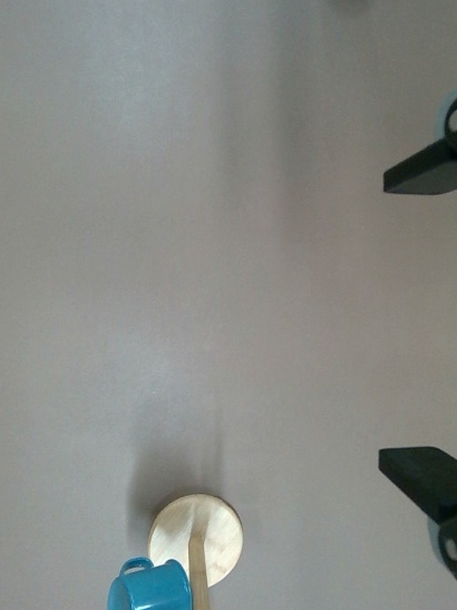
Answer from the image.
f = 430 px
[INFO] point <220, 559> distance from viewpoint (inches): 24.0
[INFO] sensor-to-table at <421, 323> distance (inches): 25.1
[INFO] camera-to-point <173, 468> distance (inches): 24.0
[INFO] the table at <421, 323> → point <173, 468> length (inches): 16.5
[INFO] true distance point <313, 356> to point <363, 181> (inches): 10.4
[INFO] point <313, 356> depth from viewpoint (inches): 24.5
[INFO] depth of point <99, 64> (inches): 22.4
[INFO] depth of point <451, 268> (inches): 25.1
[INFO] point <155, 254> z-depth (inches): 23.3
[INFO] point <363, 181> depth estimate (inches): 24.3
